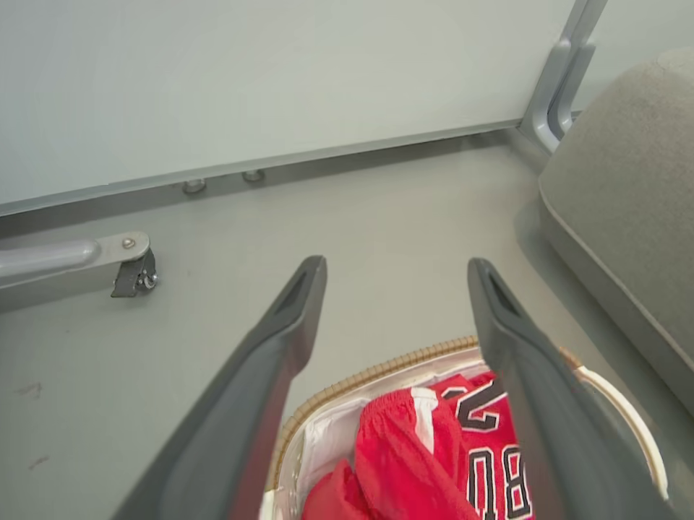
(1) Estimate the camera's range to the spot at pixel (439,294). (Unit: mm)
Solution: 521 millimeters.
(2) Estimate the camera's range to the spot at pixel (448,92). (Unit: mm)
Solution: 582 millimeters.
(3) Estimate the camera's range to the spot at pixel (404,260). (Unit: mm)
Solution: 558 millimeters.
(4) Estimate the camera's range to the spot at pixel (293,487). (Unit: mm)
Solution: 287 millimeters.
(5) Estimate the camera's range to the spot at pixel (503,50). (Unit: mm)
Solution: 547 millimeters.
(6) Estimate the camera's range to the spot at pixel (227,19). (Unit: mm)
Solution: 414 millimeters.
